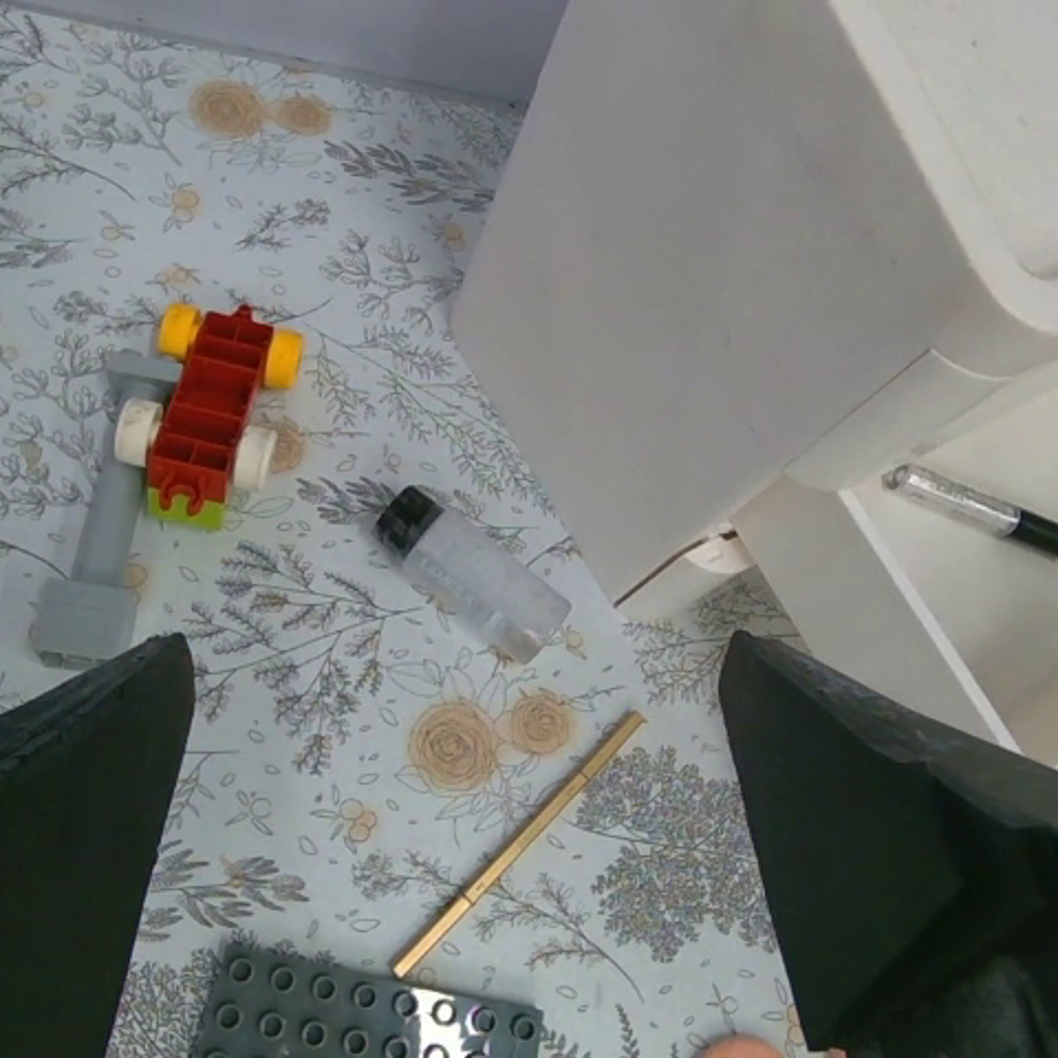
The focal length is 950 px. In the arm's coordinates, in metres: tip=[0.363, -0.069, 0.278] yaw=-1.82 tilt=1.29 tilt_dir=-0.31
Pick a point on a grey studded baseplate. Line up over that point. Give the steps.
Grey studded baseplate: pixel (292, 1008)
Where the gripper would land: (310, 836)
Gap right in the picture ~ -0.004 m
Gap up in the picture ~ -0.063 m
Picture right, in the arm's axes = (cos(yaw), sin(yaw)) = (cos(-1.82), sin(-1.82)) = (-0.247, -0.969)
Picture up, in the arm's axes = (-sin(yaw), cos(yaw)) = (0.969, -0.247)
Move = gap right * picture right + gap up * picture up = -0.004 * (-0.247, -0.969) + (-0.063) * (0.969, -0.247) = (-0.060, 0.019) m
New position = tip + move = (0.363, -0.069) + (-0.060, 0.019) = (0.303, -0.050) m
Length of the move = sqrt((-0.060)**2 + 0.019**2) = 0.063 m
Lined up already (within 0.02 m)? 0.063 >= 0.02, so no
